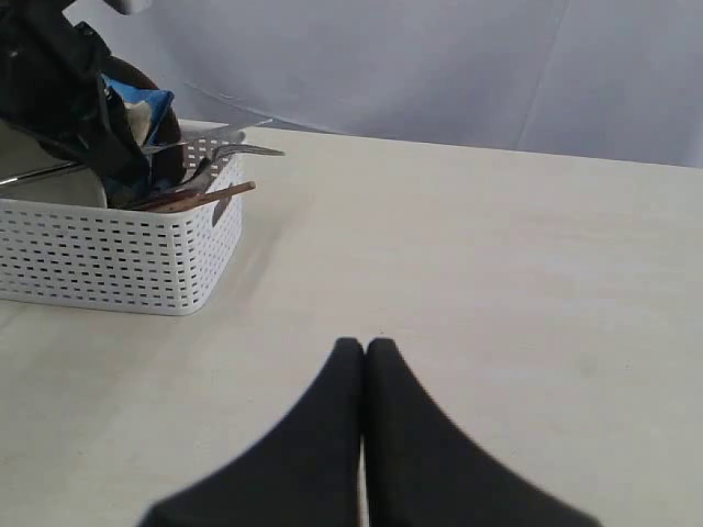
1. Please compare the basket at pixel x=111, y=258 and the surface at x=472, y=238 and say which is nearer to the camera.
The basket at pixel x=111, y=258
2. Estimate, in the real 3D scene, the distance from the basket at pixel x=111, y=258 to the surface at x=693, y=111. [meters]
0.888 m
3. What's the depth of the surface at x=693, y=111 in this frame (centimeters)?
86.6 cm
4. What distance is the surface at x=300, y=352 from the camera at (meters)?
0.385 m
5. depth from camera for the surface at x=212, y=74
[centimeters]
103.2 cm
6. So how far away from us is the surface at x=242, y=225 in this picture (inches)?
20.5 in
